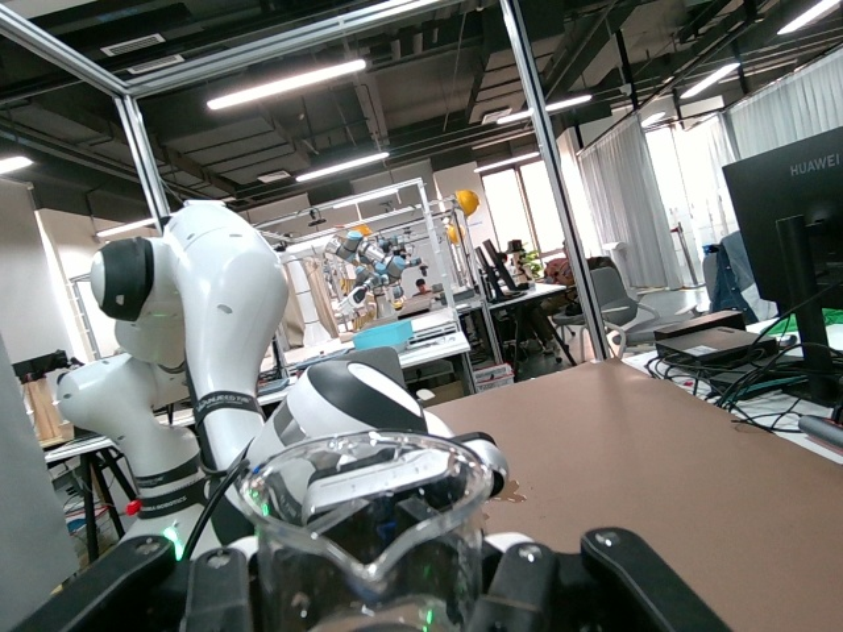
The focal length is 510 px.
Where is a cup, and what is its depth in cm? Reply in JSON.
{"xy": [366, 519], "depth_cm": 11.9}
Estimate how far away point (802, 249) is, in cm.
87.3
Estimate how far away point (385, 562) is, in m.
0.100
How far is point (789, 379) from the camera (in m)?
0.950
